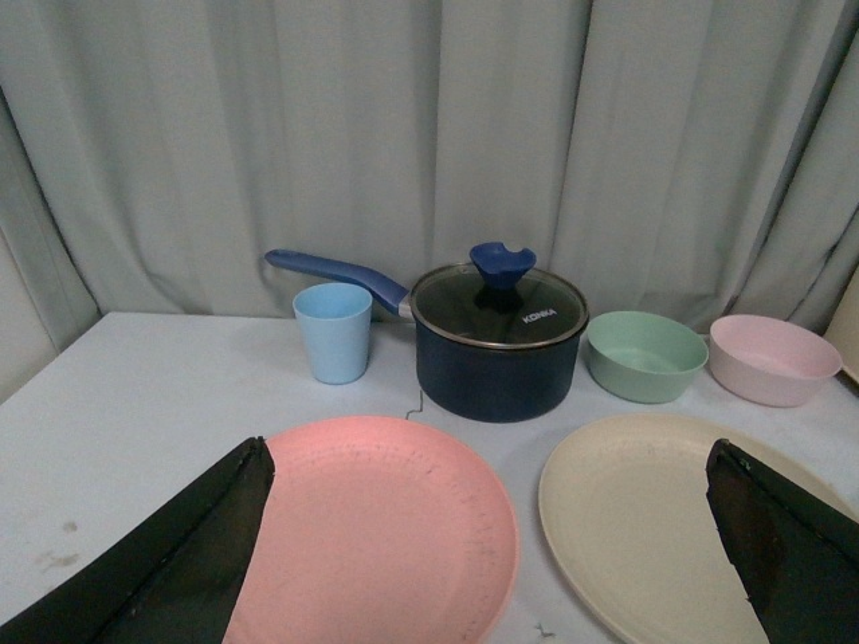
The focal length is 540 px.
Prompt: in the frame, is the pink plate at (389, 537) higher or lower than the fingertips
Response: lower

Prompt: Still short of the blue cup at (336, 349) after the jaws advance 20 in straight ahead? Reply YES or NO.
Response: NO

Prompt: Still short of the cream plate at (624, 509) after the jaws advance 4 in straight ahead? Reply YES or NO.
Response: YES

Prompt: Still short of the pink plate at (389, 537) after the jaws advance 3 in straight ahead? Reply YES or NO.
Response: YES

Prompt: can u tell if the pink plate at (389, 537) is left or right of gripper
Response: left

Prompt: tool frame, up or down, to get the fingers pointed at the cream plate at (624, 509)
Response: down

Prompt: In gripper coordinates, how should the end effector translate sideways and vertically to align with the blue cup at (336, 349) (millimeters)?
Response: 98 mm left; 205 mm down

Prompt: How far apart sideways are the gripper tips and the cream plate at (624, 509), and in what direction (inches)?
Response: 5.5 in right

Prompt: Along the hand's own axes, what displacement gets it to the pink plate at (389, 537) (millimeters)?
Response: 37 mm left; 254 mm down; 183 mm forward

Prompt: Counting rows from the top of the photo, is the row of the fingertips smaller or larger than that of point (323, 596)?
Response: smaller

